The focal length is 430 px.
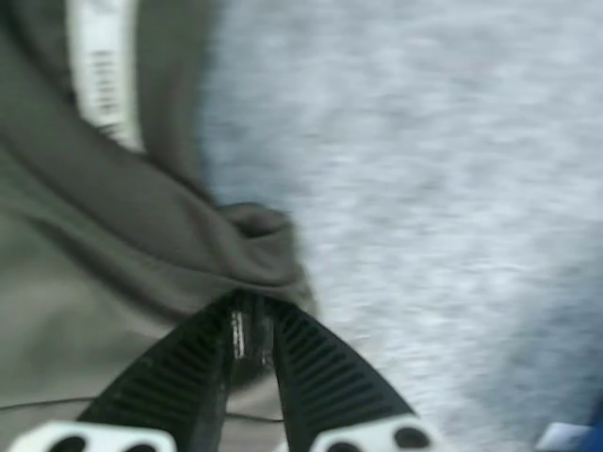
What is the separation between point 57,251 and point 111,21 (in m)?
0.059

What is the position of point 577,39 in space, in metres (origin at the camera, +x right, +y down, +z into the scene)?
(0.059, -0.038, 0.089)

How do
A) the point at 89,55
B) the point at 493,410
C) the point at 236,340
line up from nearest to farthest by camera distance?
the point at 89,55, the point at 236,340, the point at 493,410

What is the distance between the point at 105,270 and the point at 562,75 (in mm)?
118

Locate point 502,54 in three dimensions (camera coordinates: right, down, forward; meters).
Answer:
(0.044, -0.035, 0.091)

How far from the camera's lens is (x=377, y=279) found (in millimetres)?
121

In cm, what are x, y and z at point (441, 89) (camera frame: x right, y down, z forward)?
(3.2, -2.9, 9.5)

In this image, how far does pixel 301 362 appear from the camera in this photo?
97mm

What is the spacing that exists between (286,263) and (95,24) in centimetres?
6.8

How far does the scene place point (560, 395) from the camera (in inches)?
5.55

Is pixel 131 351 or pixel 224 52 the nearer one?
pixel 224 52

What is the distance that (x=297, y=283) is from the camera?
0.381ft

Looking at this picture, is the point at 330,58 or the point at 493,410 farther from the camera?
the point at 493,410

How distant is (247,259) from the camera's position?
0.111 meters

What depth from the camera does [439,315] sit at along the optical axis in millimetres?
126

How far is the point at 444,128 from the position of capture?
0.324 feet

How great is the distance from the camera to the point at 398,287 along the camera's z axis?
0.122 m

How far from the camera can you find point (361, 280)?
4.76 inches

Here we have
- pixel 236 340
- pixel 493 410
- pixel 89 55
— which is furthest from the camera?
pixel 493 410

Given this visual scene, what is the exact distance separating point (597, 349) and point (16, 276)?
168mm

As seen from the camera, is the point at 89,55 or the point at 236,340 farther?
the point at 236,340

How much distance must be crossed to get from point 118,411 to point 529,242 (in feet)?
0.343
